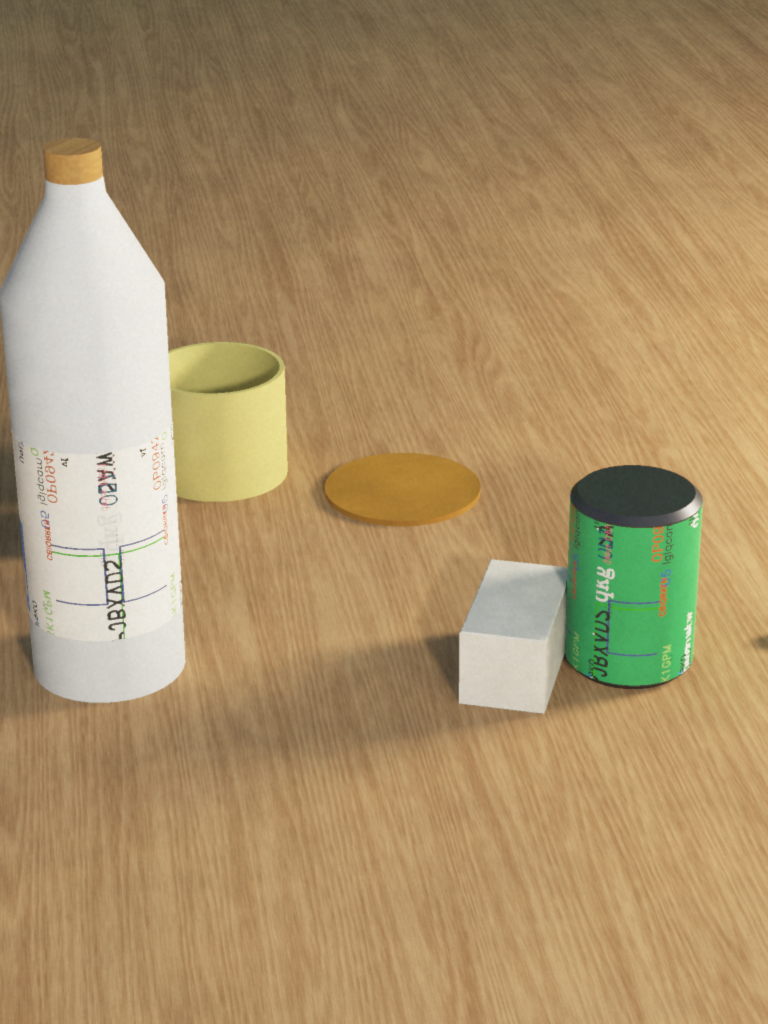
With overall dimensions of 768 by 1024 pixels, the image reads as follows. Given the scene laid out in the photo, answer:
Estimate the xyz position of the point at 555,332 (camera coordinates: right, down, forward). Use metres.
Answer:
(0.135, -0.141, 1.740)

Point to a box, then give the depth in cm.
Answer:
[514, 637], 121.6 cm

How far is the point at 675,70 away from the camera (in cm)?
241.9

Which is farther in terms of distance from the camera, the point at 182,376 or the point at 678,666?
the point at 182,376

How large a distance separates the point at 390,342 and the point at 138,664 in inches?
21.53

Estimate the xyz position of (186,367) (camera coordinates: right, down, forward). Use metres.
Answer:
(-0.136, -0.100, 1.520)

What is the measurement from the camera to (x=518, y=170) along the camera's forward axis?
210.8cm

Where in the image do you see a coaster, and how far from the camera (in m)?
(402,489), 1.481 m

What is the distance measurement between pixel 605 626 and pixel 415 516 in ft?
0.784

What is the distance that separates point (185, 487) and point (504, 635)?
33.7 centimetres

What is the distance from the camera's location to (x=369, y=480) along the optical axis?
4.901 feet

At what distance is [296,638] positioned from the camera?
4.302 ft

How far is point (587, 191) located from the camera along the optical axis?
205.0cm

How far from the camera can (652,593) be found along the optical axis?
122.5 cm

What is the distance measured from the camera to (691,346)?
5.616 ft

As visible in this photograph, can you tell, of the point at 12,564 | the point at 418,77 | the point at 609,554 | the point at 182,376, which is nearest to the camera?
the point at 609,554

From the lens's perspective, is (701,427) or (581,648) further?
(701,427)

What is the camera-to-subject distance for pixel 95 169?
1.145 m

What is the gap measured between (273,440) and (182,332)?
0.296 meters
